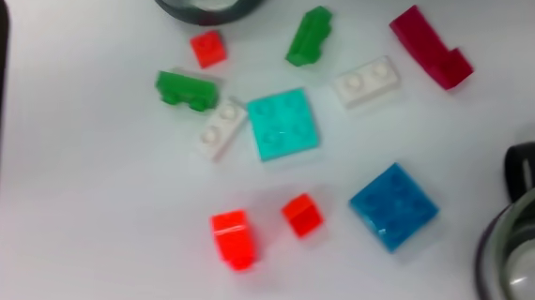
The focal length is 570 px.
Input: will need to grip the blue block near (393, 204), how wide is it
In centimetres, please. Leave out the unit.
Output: 3.2
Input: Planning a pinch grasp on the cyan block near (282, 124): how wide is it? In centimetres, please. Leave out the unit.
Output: 3.3
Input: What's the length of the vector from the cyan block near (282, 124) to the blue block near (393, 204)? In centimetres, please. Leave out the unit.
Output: 7.0
